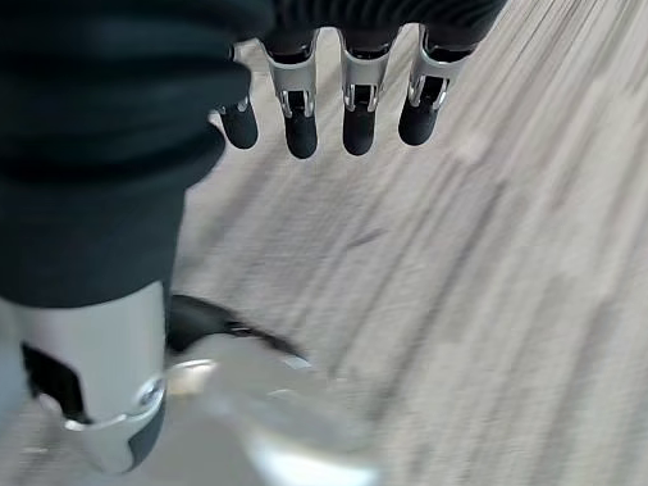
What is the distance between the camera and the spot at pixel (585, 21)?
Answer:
about 71.4 centimeters
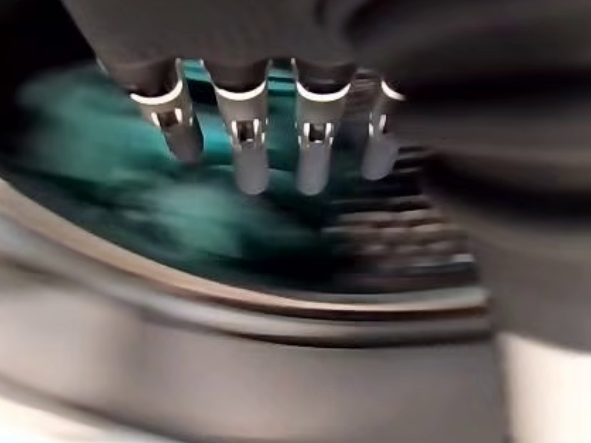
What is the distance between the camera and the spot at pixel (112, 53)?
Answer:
about 8.8 centimeters
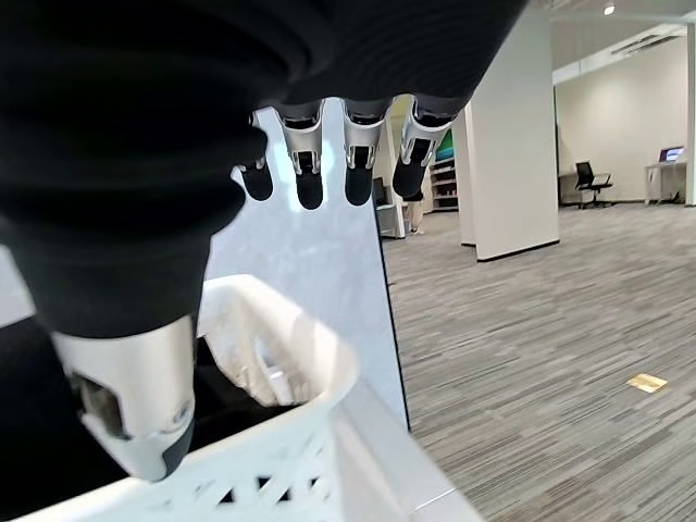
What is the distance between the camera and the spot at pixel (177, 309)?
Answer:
about 6.5 centimeters
